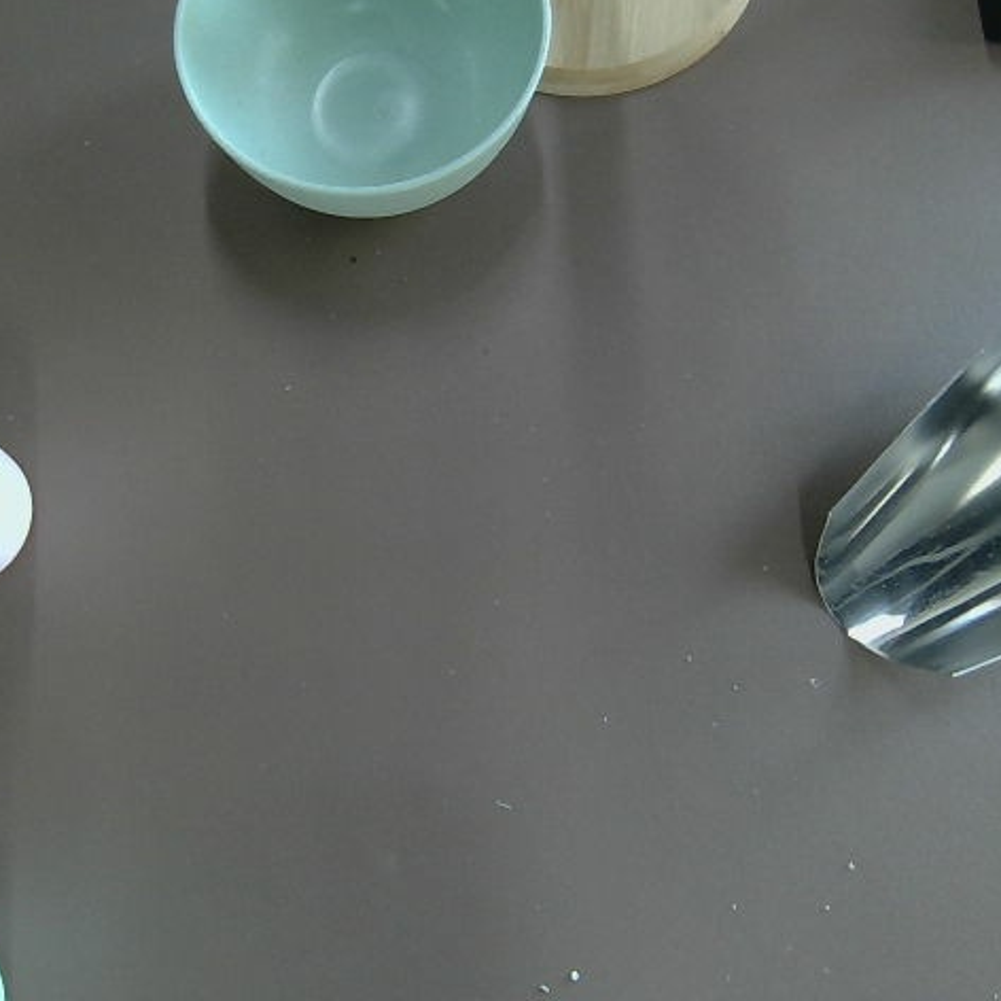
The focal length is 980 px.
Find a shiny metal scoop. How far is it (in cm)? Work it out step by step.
Location: (972, 546)
Endpoints: (967, 367), (967, 671)
Apparent size = 671 - 367 = 304 px
Physical size ≈ 10.6 cm
Distance = focal length · physical size / apparent size = 980 · 10.6 / 304 = 34.2 cm
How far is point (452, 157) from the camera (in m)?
0.371
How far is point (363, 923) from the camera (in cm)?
34.2
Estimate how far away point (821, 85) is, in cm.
39.8
